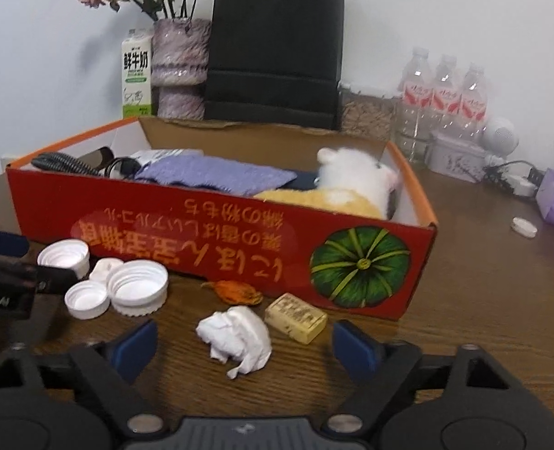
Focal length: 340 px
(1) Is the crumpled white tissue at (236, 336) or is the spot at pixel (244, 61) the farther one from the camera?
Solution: spot at pixel (244, 61)
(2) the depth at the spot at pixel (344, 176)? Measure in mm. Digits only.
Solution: 237
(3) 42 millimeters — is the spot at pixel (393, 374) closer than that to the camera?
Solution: no
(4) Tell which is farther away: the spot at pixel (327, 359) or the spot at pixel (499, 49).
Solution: spot at pixel (499, 49)
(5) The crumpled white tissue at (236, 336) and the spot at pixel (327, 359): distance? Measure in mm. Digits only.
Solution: 56
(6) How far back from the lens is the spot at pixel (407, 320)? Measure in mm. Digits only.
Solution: 213
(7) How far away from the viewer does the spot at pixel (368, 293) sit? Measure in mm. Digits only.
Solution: 201
